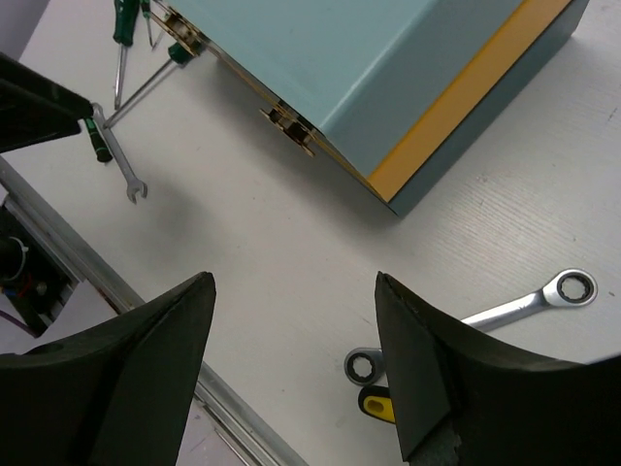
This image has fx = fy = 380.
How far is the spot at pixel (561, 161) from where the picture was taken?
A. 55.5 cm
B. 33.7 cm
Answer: B
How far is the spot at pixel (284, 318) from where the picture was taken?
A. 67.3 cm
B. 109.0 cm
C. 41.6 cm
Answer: C
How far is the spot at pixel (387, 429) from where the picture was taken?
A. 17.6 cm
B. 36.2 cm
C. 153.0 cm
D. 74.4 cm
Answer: B
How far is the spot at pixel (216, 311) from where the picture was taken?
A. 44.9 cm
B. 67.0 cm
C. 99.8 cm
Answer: A
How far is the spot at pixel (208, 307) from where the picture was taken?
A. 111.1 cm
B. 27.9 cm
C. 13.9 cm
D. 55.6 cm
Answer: C
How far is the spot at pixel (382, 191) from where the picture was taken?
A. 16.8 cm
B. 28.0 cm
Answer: B
